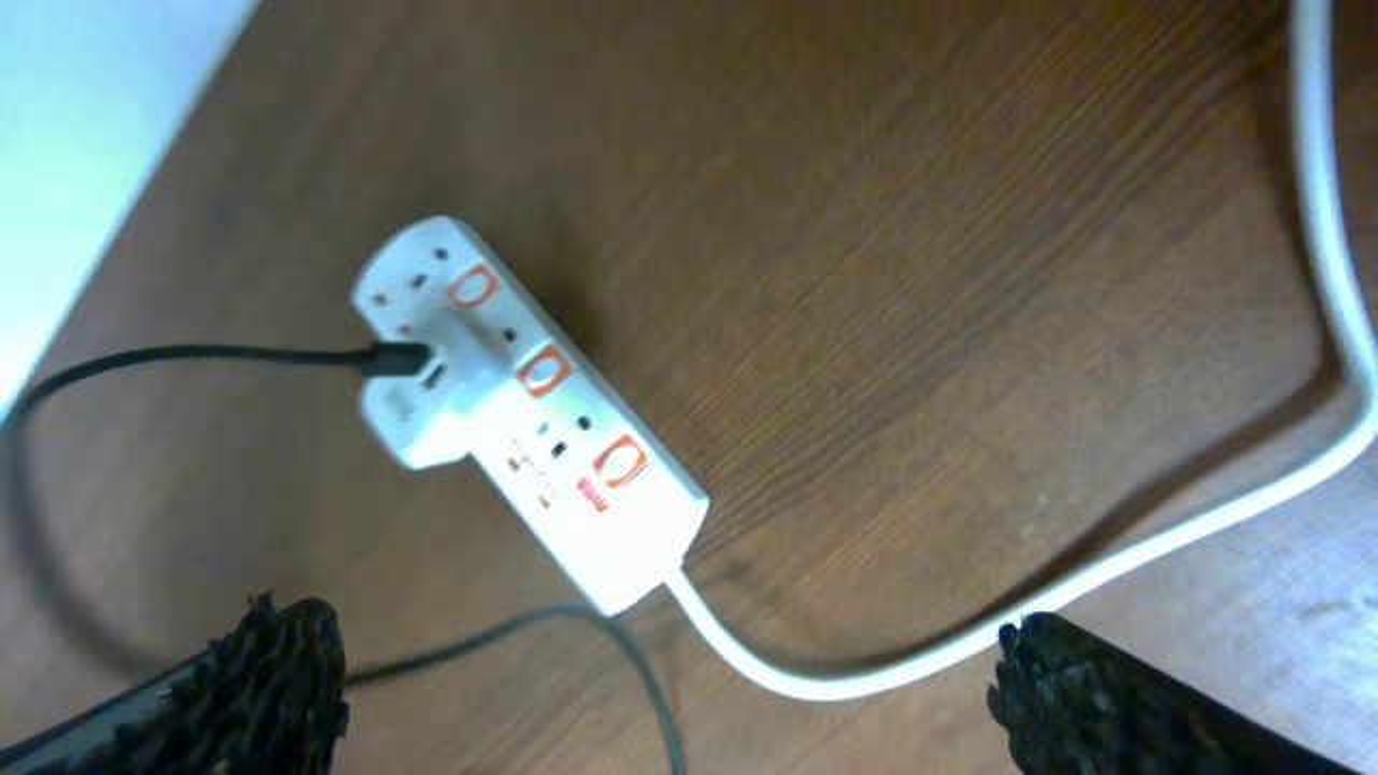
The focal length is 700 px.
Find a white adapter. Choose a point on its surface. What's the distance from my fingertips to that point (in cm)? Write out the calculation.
Where the fingertips would meet: at (681, 641), depth ≈ 9.5 cm
White adapter: at (509, 401), depth ≈ 31.8 cm
Ahead = object depth - fingertip depth = 31.8 - 9.5 = 22.3 cm
Right of the fingertips ≈ -7.9 cm
Down from the fingertips ≈ -2.7 cm
Distance = √(ahead² + right² + down²) = √(22.3² + (-7.9)² + (-2.7)²) = 23.8 cm
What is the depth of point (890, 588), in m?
0.29
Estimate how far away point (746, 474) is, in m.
0.31
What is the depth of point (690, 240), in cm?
32.1
